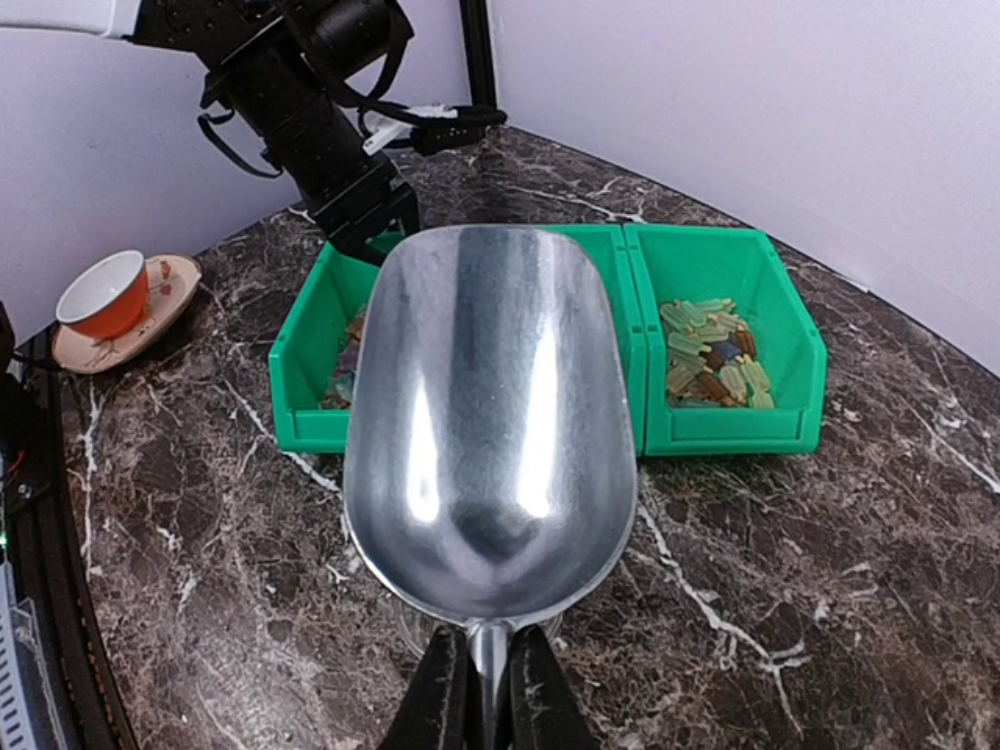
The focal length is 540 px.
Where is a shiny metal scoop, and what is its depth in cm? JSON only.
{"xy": [491, 460], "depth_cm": 10.7}
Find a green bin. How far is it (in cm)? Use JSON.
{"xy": [692, 264], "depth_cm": 40.4}
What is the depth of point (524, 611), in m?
0.088
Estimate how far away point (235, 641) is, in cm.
28.0
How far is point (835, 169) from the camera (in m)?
0.428
